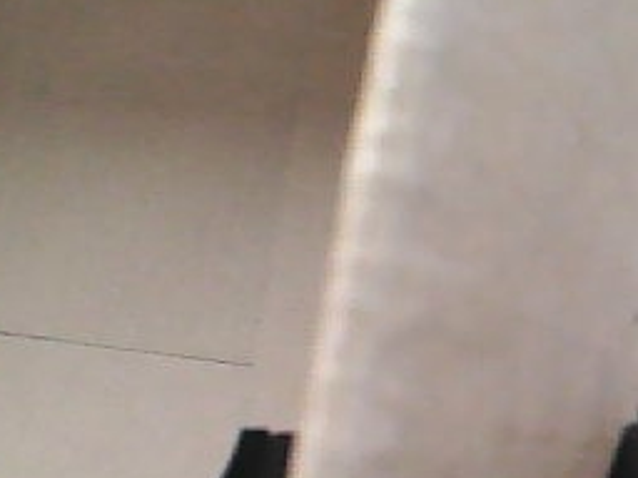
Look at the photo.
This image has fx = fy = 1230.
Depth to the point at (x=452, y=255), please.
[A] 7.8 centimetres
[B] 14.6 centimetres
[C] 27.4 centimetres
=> [A]
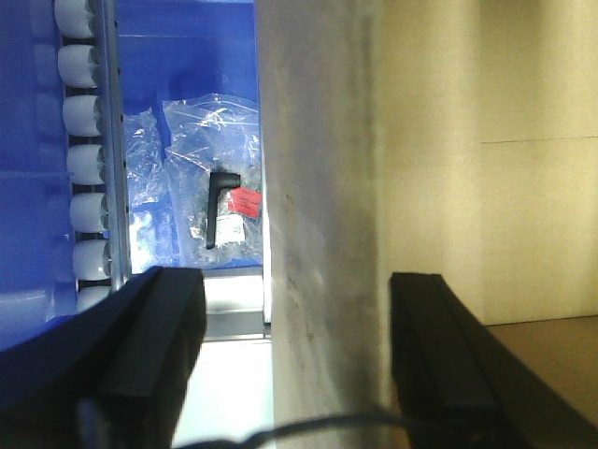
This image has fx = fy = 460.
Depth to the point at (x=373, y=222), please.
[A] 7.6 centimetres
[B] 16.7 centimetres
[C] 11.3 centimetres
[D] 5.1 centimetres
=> [A]
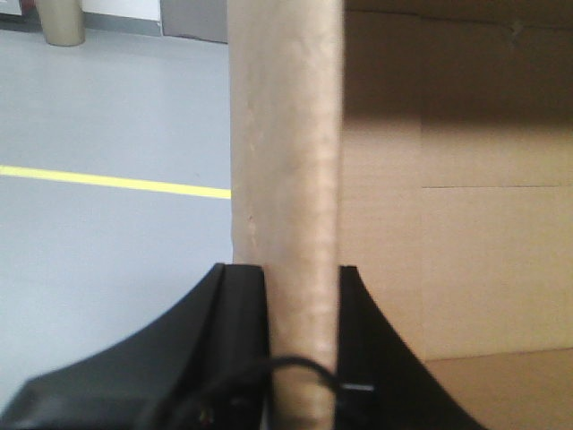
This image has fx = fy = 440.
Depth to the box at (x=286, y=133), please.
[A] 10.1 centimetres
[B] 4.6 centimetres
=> [A]
